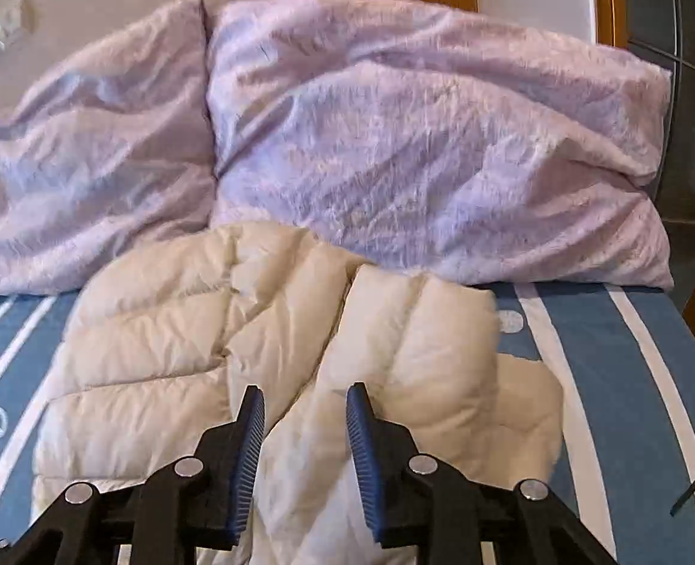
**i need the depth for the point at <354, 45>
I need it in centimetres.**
That's 31.6 cm.

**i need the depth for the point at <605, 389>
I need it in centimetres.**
That's 26.5 cm.

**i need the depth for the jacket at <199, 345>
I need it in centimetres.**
That's 14.9 cm.

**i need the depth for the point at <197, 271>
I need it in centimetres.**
That's 17.4 cm.

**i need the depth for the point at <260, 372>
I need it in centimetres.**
That's 13.8 cm.

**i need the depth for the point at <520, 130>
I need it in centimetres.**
That's 29.7 cm.

